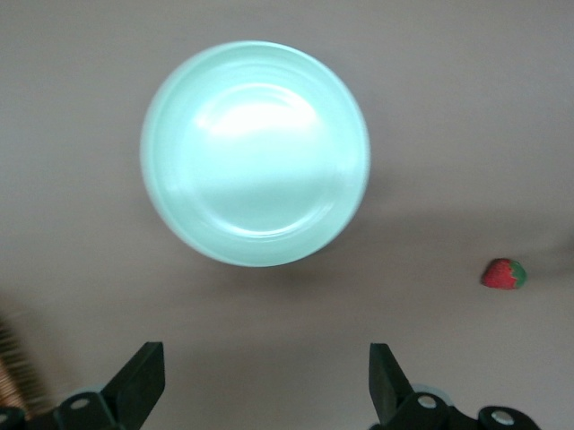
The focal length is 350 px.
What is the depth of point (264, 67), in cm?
30.5
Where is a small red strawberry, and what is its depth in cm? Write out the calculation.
Position in the image: (505, 273)
Edge pixels: (503, 259), (503, 288)
Apparent span = 288 − 259 = 29 px
Real span ≈ 3.0 cm
Depth = focal length × real span ÷ apparent span = 350 × 3.0 ÷ 29 = 36.2 cm
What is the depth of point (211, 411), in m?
0.389
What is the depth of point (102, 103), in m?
0.316
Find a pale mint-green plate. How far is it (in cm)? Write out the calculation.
Position in the image: (256, 138)
Edge pixels: (141, 153), (369, 153)
Apparent span = 369 − 141 = 228 px
Real span ≈ 20.0 cm
Depth = focal length × real span ÷ apparent span = 350 × 20.0 ÷ 228 = 30.7 cm
